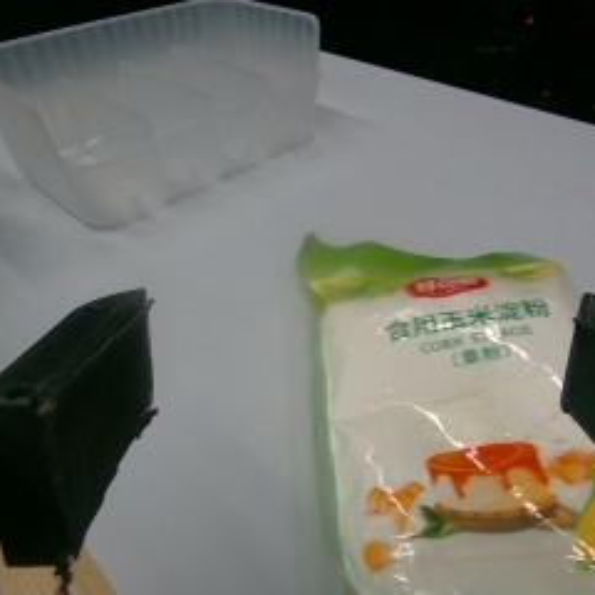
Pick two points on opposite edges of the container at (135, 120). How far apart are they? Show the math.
Physical size ≈ 23.7 cm
Opposite edges: (9, 146), (316, 74)
Size in pixels = sqrt((316 - 9)^2 + (146 - 74)^2) = 315 px
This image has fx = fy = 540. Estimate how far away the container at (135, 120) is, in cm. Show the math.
Depth = focal length * physical size / size in pixels = 540 * 23.7 / 315 = 40.6 cm
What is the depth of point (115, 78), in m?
0.446
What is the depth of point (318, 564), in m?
0.194
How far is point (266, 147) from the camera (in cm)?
42.8
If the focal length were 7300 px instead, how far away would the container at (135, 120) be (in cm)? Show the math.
Depth = focal length * physical size / size in pixels = 7300 * 23.7 / 315 = 549.2 cm
